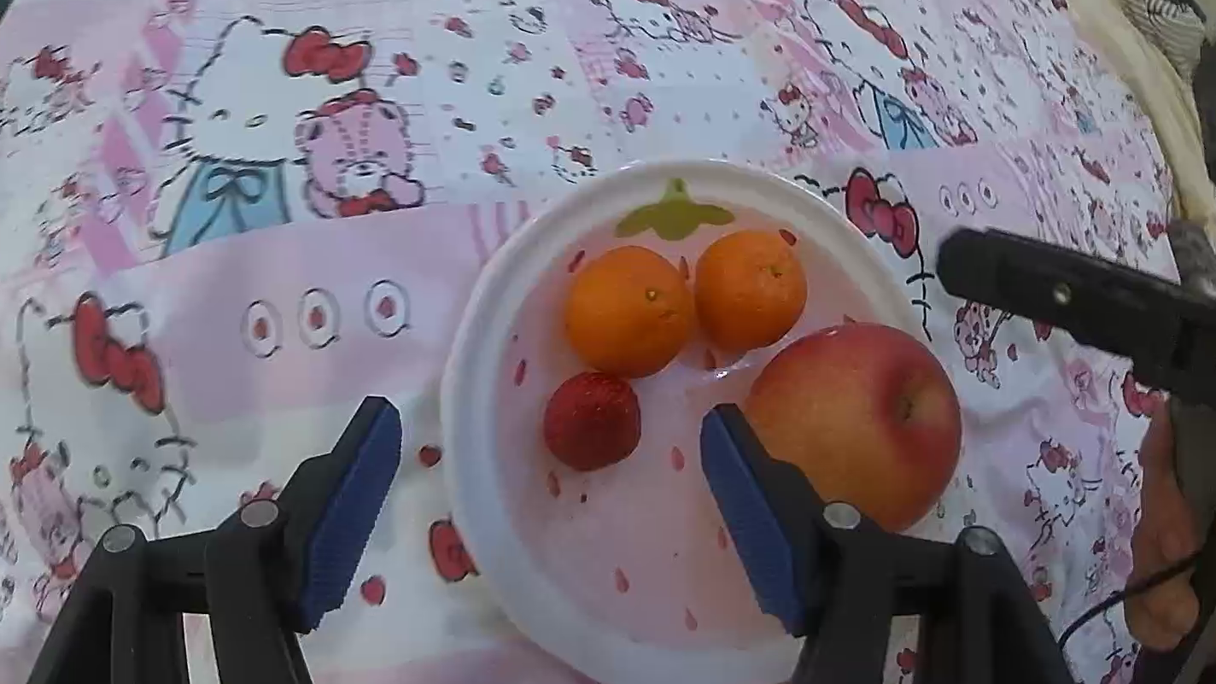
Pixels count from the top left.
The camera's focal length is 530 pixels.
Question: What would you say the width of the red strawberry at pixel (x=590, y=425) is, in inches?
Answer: About 1.2 in

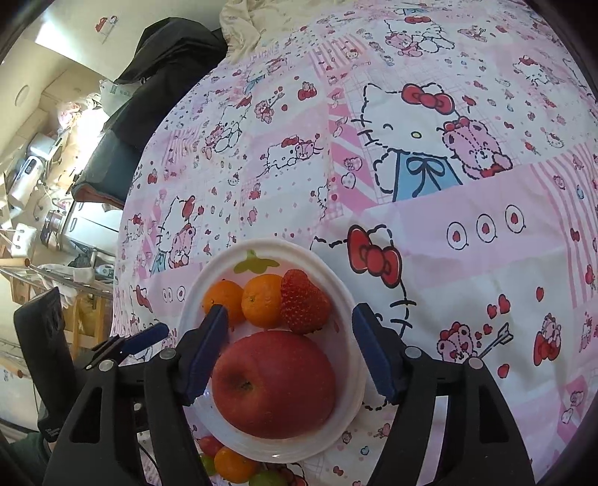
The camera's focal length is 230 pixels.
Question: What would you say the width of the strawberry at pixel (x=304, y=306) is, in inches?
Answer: About 1.3 in

